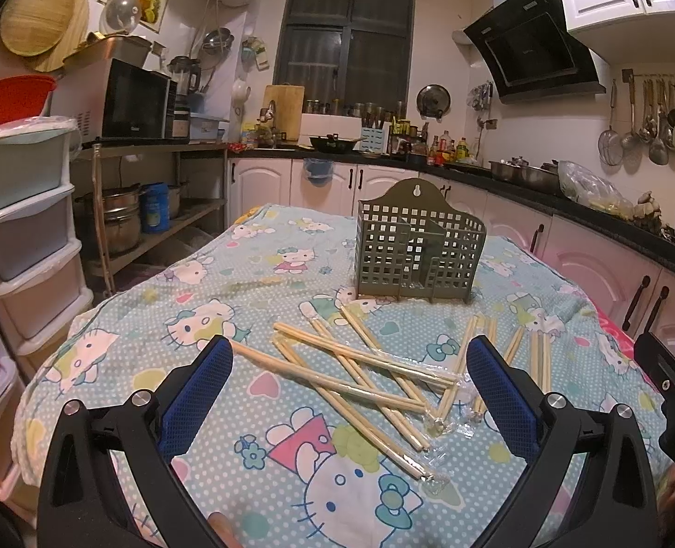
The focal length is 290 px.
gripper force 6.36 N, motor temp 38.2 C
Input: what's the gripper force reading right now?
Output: The gripper force reads 6.36 N.
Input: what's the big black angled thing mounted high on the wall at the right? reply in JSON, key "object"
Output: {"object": "range hood"}
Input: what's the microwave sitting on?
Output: The microwave is sitting on a metal shelf rack.
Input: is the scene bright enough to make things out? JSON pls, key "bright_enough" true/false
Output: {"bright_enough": true}
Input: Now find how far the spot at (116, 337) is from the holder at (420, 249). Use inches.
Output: 15.4
